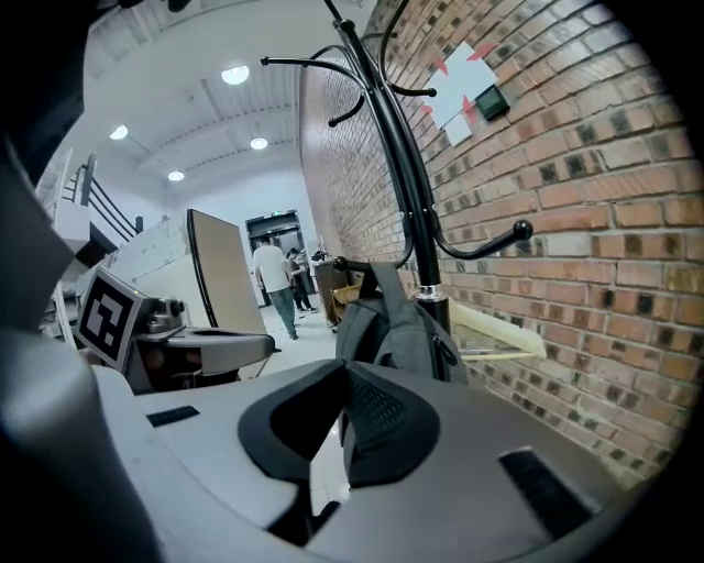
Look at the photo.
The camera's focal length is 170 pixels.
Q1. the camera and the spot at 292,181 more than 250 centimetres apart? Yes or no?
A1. yes

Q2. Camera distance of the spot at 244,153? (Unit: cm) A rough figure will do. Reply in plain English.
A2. Around 423 centimetres.

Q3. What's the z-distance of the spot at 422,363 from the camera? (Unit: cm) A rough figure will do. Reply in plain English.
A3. Its depth is about 15 centimetres.

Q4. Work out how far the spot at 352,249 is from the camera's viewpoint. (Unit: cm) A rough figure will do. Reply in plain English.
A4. Approximately 194 centimetres.

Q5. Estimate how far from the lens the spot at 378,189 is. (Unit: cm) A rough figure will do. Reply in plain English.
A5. Depth: 101 centimetres.

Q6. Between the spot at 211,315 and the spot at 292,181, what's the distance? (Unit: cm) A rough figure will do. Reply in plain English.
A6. Close to 508 centimetres.

